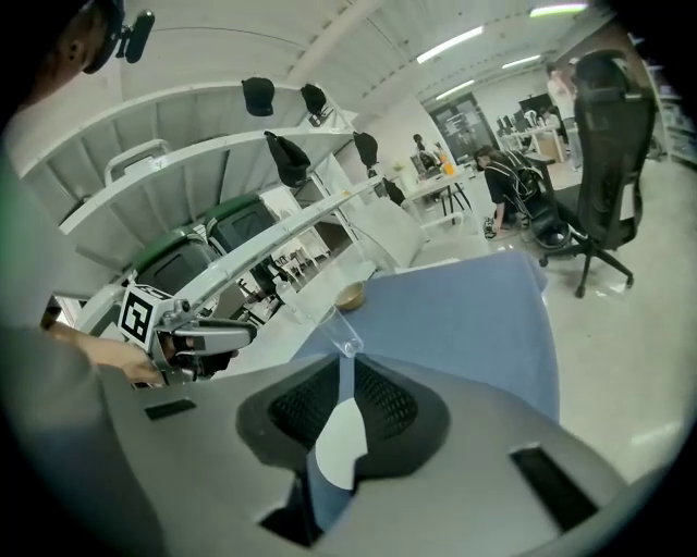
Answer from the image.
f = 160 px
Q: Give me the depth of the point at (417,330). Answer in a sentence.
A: The estimated depth of the point at (417,330) from the camera is 336 mm.
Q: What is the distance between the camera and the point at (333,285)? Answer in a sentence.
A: The point at (333,285) sits 902 mm from the camera.
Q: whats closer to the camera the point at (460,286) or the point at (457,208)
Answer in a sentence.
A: In the comparison between the point at (460,286) and the point at (457,208), the closer to the camera is the point at (460,286).
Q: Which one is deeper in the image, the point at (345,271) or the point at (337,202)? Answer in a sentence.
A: Of the point at (337,202) and the point at (345,271), the more distant from the viewpoint is the point at (345,271).
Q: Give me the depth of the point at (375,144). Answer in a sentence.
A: The point at (375,144) sits 1012 mm from the camera.
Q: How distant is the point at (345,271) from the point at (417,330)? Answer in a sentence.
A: As the crow flies, the point at (417,330) to the point at (345,271) is 711 mm.
